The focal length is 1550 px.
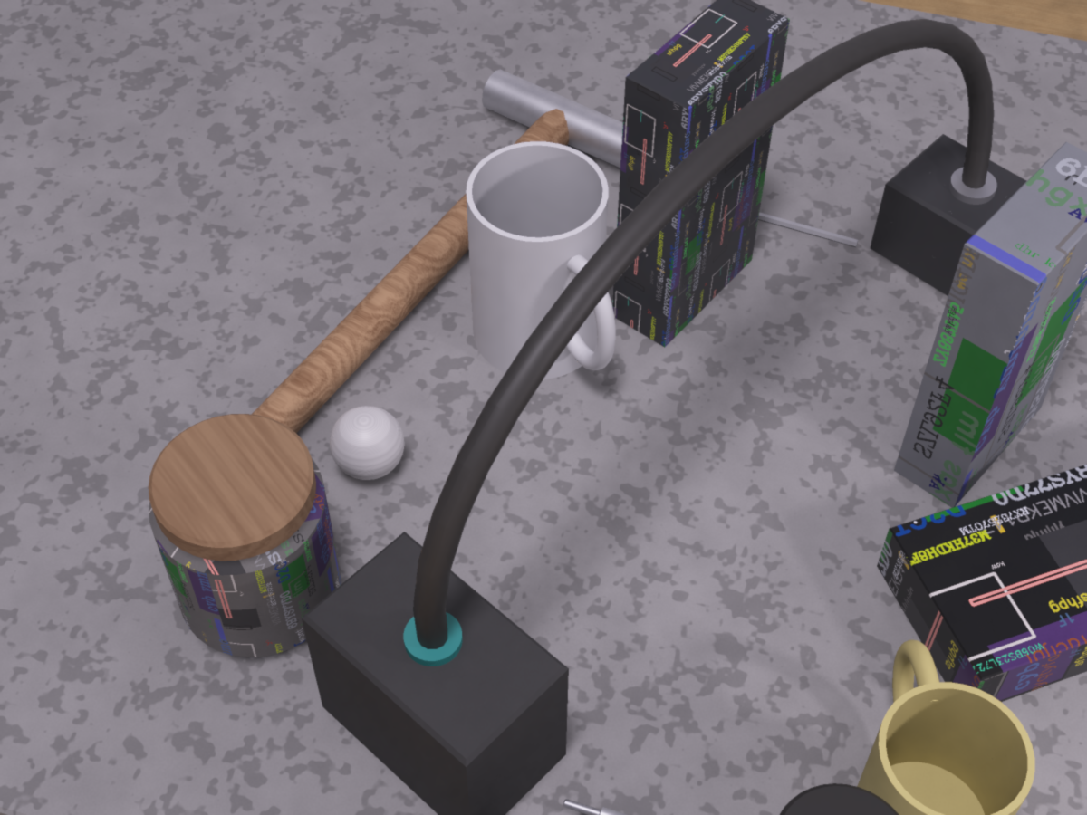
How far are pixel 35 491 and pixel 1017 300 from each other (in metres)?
0.516

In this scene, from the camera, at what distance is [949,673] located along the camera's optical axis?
2.489 ft

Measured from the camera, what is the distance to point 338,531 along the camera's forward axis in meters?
0.821

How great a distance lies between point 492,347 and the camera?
87.8 centimetres

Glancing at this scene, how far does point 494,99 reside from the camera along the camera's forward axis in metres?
1.005

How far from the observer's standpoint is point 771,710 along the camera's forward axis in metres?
0.758

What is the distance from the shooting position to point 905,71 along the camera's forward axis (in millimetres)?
1049

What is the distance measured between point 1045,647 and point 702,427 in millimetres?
222

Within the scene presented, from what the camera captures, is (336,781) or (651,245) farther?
(651,245)

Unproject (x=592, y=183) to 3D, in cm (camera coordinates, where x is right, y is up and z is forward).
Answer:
(2.7, 12.1, 83.8)

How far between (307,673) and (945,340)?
35.3cm

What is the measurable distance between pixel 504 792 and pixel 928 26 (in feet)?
1.367

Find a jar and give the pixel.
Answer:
(243, 532)

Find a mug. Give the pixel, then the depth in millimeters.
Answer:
(947, 746), 719 millimeters

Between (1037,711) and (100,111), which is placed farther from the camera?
(100,111)

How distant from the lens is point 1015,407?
2.663 ft

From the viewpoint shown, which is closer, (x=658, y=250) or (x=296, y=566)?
(x=296, y=566)

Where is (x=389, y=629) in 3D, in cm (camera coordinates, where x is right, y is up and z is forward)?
(-6.8, -9.8, 68.3)

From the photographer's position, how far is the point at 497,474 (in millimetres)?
844
